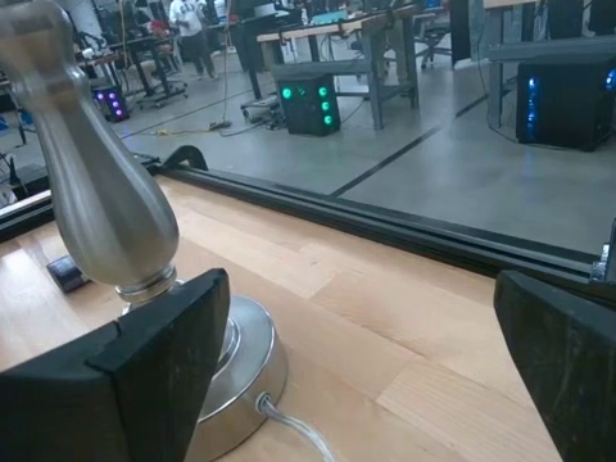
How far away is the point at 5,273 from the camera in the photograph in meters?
0.525

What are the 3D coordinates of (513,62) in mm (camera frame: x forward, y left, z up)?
(2168, -1106, 905)

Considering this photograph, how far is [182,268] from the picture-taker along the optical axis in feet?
1.455

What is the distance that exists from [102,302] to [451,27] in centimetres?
373.0

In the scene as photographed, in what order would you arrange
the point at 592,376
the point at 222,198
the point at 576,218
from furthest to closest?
the point at 576,218 → the point at 222,198 → the point at 592,376

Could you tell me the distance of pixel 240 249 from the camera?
0.461 meters

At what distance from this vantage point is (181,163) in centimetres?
74.5

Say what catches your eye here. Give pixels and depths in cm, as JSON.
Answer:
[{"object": "metal stem", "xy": [103, 193], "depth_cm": 21.2}]

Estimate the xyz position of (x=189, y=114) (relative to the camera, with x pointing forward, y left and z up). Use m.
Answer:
(3.536, 1.002, 0.984)

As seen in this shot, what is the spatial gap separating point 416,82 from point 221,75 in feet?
5.904

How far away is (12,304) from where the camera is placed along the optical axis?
456 millimetres

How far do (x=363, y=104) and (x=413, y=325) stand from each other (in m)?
3.274

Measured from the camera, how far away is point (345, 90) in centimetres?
321.5

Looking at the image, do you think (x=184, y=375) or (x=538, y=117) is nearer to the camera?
(x=184, y=375)

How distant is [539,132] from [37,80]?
243.3cm

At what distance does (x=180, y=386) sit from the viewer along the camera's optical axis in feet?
0.264

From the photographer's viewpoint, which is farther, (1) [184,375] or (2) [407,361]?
(2) [407,361]

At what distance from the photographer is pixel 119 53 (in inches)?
142.14
